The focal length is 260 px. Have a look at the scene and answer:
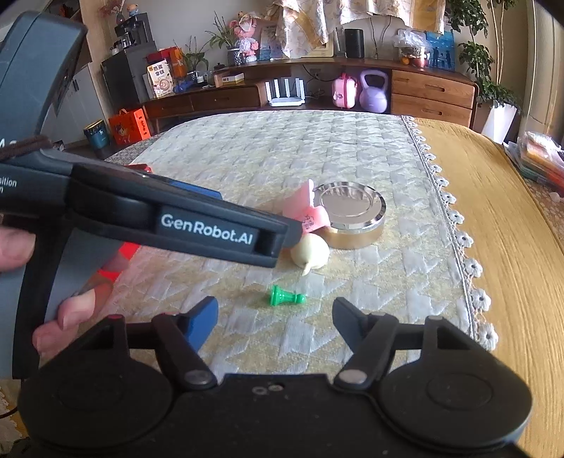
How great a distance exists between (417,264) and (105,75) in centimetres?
287.6

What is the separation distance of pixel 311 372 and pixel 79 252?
151 millimetres

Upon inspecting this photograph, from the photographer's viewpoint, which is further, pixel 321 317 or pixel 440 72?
pixel 440 72

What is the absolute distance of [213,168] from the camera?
0.37 metres

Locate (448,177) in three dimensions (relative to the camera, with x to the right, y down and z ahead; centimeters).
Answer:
(22.8, -8.5, 28.9)

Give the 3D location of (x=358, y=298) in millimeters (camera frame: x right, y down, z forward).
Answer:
(62, 43, 188)

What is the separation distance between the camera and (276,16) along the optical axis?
1274 millimetres

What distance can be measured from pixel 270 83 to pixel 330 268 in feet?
5.73

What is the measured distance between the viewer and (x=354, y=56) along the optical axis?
4.378 feet

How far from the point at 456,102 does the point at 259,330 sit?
1.58 metres

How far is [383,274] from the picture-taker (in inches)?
7.86

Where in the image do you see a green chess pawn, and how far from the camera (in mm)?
(286, 298), 190 mm

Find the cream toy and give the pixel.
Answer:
(312,252)

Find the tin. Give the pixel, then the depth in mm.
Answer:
[353, 215], 220 mm

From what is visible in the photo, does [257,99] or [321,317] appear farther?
[257,99]

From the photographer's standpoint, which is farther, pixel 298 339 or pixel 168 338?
pixel 298 339

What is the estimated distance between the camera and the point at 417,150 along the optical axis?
34.2 cm

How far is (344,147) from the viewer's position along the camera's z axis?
366 millimetres

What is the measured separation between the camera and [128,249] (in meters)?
0.25

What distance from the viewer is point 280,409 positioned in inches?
1.85
